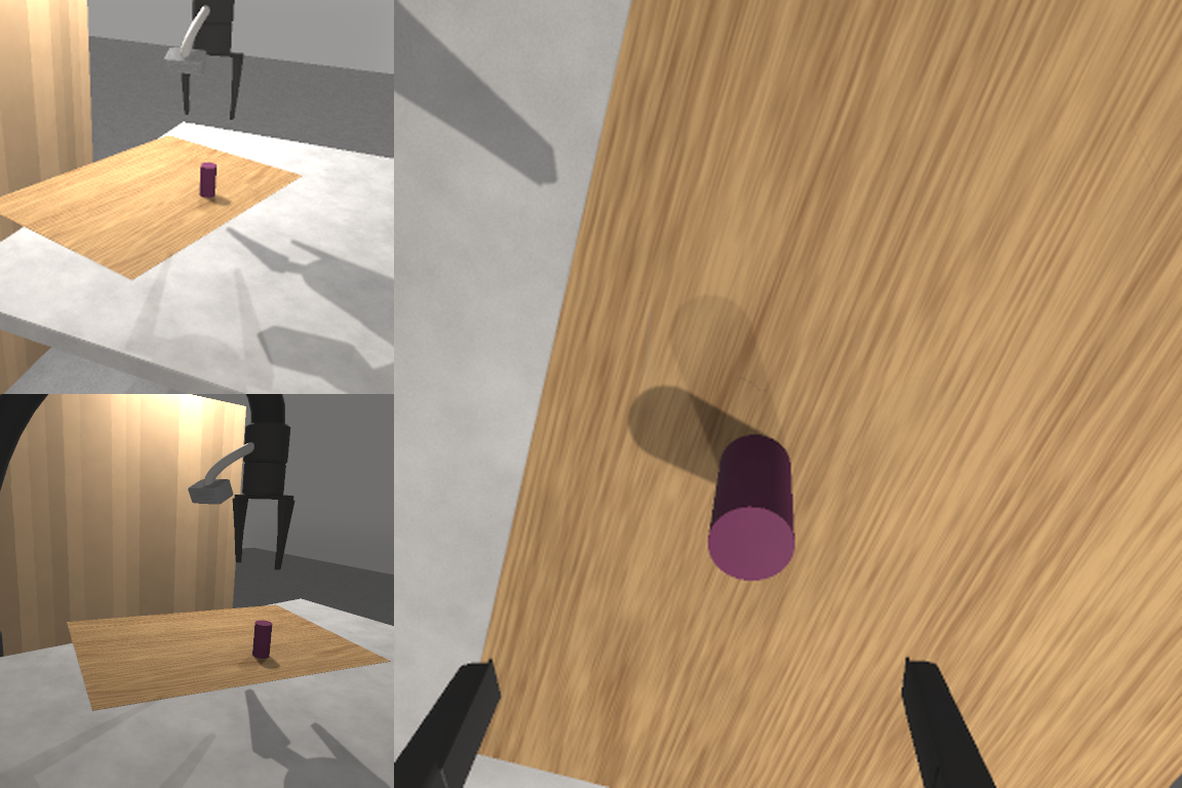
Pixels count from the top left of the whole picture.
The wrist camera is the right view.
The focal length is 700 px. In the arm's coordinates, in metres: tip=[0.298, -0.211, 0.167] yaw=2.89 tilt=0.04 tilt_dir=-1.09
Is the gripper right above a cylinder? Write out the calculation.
Cylinder: at (752, 510)
Spot straight below the gripper: (739, 379)
Error right in the picture ≈ 0.007 m
Error up in the picture ≈ -0.024 m
Picture right, in the arm's axes = (cos(yaw), sin(yaw)) = (cos(2.89), sin(2.89)) = (-0.969, 0.249)
Picture up, in the arm's axes = (-sin(yaw), cos(yaw)) = (-0.249, -0.969)
Move = error right * picture right + error up * picture up = 0.007 * (-0.969, 0.249) + (-0.024) * (-0.249, -0.969) = (-0.001, 0.025) m
Target = tip + move = (0.298, -0.211) + (-0.001, 0.025) = (0.297, -0.186) m
Length of the move = sqrt((-0.001)^2 + 0.025^2) = 0.025 m
Lined up (within 0.02 m)? 0.025 >= 0.02, so no
